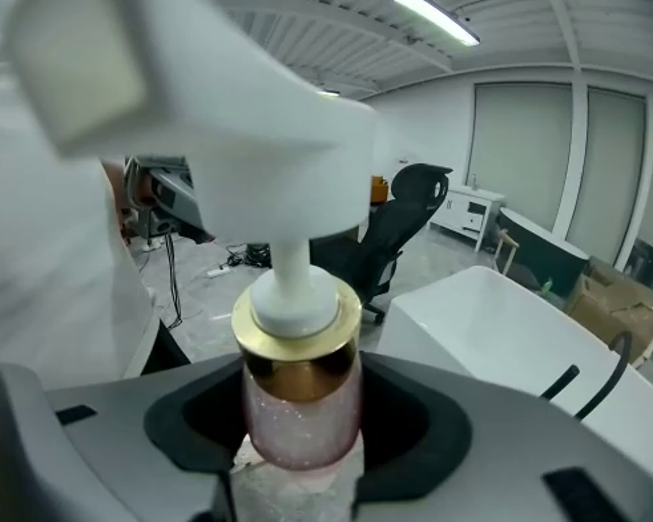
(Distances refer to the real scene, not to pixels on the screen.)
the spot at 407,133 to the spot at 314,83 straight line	2.1 metres
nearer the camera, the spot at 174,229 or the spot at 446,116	the spot at 174,229
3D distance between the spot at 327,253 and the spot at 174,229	1.1 metres
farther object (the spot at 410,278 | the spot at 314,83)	the spot at 314,83
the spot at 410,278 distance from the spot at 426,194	1.4 metres
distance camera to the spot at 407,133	3.5 metres
